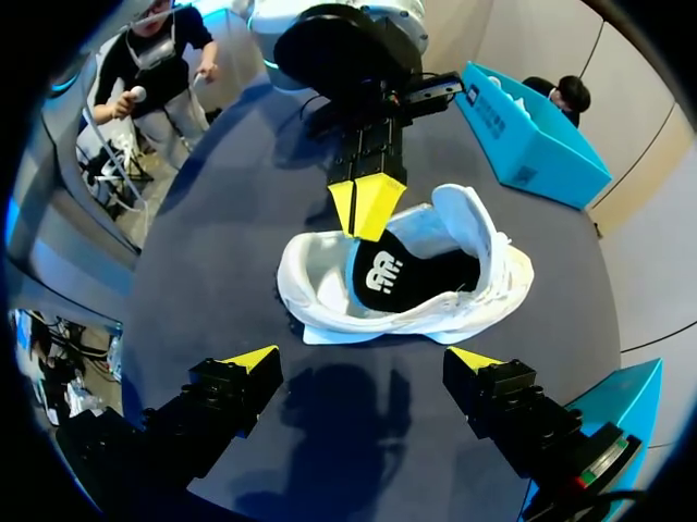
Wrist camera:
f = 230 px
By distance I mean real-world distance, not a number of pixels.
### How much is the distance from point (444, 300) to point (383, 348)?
Approx. 11.7 cm

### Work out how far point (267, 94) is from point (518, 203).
Approx. 67.0 cm

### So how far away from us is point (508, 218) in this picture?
Approx. 32.6 cm

